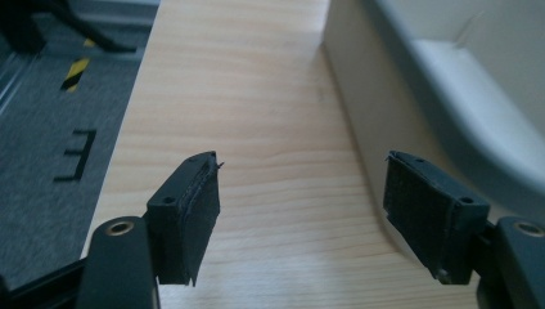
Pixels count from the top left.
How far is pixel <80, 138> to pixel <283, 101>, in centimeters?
104.5 centimetres
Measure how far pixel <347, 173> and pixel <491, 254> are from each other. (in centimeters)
12.8 centimetres
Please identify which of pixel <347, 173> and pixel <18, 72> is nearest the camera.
pixel <347, 173>
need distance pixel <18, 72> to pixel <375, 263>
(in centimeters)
154.4 centimetres
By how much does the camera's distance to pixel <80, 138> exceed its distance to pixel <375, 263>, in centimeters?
84.4 centimetres
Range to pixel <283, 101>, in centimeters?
22.7 centimetres
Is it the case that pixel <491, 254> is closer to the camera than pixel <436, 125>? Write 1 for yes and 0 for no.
1
